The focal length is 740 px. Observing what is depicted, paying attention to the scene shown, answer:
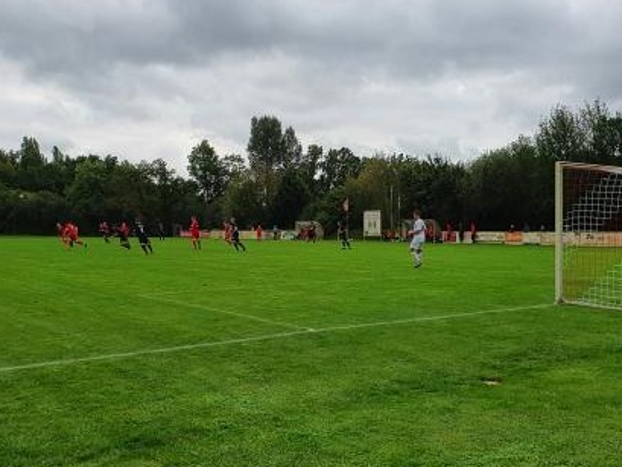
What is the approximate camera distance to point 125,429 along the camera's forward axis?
6049 mm

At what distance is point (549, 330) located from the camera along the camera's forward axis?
1133 cm

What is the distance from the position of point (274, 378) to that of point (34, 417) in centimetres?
260

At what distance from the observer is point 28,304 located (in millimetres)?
14560

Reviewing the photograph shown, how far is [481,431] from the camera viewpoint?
610 cm

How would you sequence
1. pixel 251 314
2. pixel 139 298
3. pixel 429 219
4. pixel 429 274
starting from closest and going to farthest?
pixel 251 314
pixel 139 298
pixel 429 274
pixel 429 219

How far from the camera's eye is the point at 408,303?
14741mm

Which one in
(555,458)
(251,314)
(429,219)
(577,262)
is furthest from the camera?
(429,219)

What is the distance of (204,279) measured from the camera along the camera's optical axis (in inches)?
824

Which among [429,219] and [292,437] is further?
[429,219]

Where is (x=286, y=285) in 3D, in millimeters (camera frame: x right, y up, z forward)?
(-633, -1324, 18966)

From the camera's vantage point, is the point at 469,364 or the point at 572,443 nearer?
the point at 572,443

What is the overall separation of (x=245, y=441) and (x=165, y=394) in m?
1.75

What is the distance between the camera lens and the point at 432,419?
6430 mm

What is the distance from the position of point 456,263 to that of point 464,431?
75.0 feet

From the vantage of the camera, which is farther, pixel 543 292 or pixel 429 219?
pixel 429 219

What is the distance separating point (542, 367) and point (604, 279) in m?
13.1

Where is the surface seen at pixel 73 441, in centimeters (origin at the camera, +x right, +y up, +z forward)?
(-186, -163, 573)

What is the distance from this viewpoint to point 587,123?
233 feet

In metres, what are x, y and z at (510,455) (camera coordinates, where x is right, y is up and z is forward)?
(1.43, -1.60, 5.50)

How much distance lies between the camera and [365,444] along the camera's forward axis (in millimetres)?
5701

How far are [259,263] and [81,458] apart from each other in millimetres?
23043

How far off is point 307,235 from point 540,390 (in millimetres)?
62255
